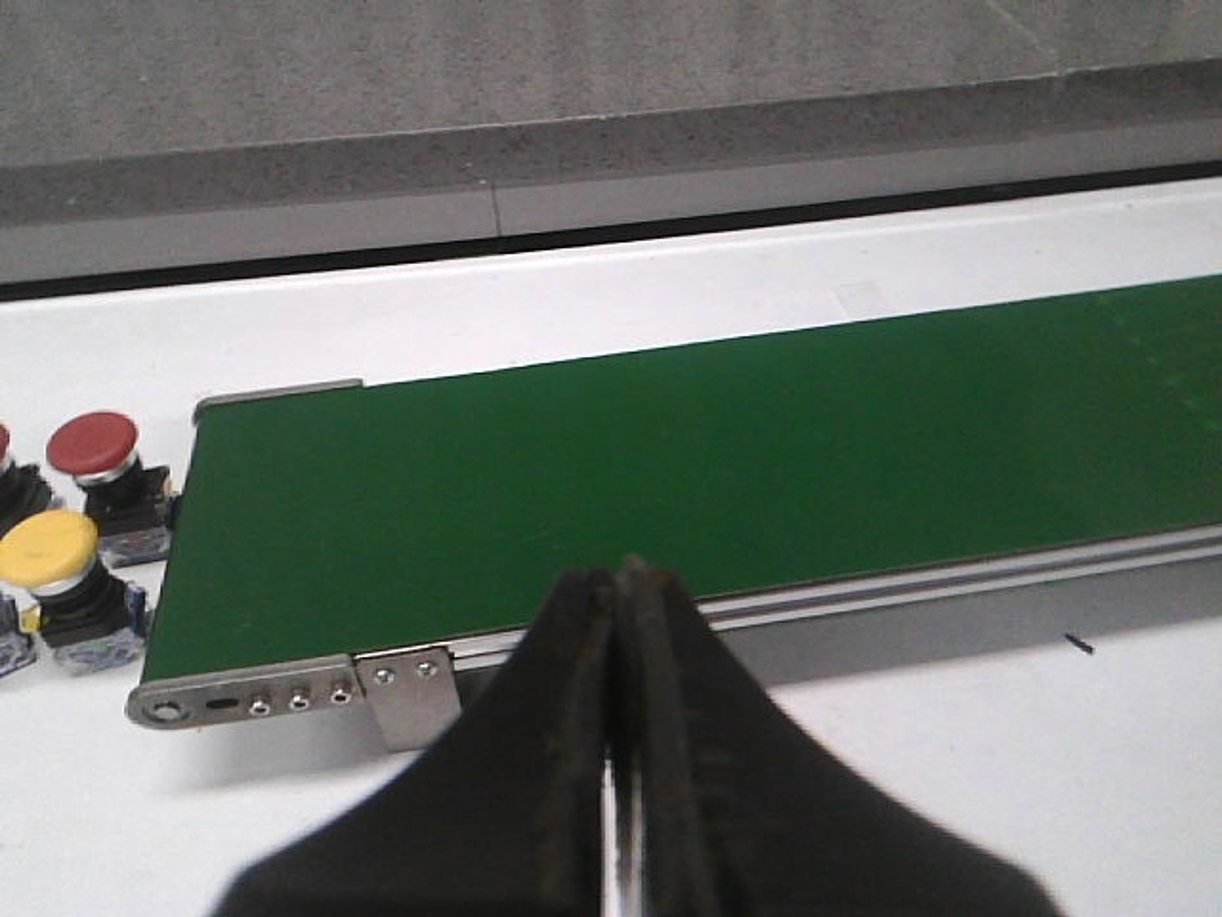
<question>Write the position of the round yellow mushroom-cap button relative to the camera as x, y, z, in centimetres, using the axes x forward, y left, z up.</question>
<answer>[37.6, 22.4, -5.3]</answer>
